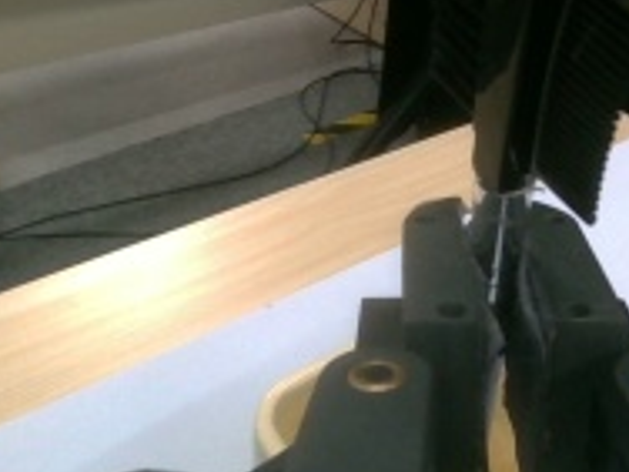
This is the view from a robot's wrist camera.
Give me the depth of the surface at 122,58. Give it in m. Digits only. 1.642
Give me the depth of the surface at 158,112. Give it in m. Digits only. 1.764
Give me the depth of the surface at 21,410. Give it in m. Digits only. 0.358
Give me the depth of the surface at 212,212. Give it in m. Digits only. 1.544
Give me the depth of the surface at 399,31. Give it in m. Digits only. 1.394
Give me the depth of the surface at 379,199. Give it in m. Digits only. 0.495
